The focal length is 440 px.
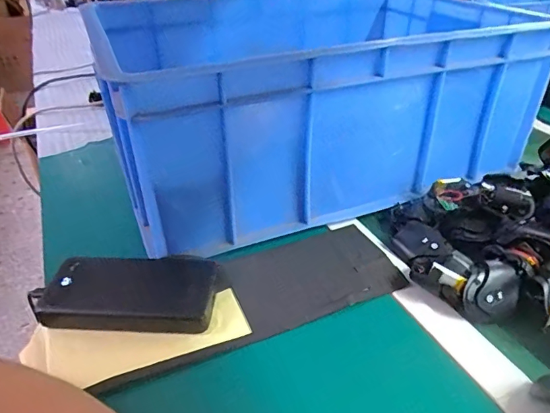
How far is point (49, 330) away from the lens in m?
0.40

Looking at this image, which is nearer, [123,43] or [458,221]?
[458,221]

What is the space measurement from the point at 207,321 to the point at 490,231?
1.009 ft

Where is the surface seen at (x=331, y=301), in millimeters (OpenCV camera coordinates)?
(52, 88, 406)

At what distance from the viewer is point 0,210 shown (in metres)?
2.07

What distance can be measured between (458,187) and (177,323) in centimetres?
34.6

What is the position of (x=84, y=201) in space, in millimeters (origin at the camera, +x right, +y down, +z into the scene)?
(-328, -9, 760)

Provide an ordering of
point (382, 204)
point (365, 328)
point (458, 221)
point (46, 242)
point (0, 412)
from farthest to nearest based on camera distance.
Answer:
point (46, 242)
point (382, 204)
point (458, 221)
point (365, 328)
point (0, 412)

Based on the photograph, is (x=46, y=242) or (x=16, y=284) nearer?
(x=46, y=242)

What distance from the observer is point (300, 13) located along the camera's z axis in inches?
30.90

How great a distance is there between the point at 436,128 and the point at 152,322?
37.3 cm

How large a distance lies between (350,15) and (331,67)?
1.613 feet

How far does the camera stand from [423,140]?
1.680 ft

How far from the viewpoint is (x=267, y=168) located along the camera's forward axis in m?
0.45

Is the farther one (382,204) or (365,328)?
(382,204)

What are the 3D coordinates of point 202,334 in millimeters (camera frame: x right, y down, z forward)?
(-63, 111, 384)

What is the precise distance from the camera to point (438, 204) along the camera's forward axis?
50.2cm

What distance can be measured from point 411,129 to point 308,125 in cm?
13.5

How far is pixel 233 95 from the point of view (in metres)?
0.38

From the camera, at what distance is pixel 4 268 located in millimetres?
1696

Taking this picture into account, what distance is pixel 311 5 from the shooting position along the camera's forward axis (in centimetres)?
77.7

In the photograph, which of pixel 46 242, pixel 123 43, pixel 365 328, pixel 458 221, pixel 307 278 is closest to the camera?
pixel 365 328

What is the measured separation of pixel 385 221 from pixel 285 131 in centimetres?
18.2
